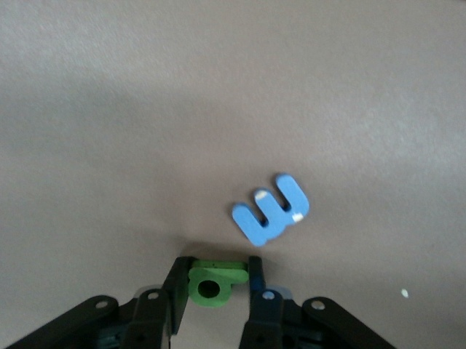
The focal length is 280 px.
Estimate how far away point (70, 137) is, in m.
0.144
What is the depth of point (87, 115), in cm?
14.2
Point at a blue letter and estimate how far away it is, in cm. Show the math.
Position in the image: (271, 209)
Edges: (241, 230), (301, 190)
Span in pixels = √((301 - 241)² + (230 - 190)²) = 72 px
Real span ≈ 3.6 cm
Depth = focal length · real span / span in pixels = 280 · 3.6 / 72 = 14.0 cm
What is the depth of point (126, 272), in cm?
15.7
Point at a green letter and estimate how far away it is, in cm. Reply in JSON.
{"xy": [212, 281], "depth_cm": 15.5}
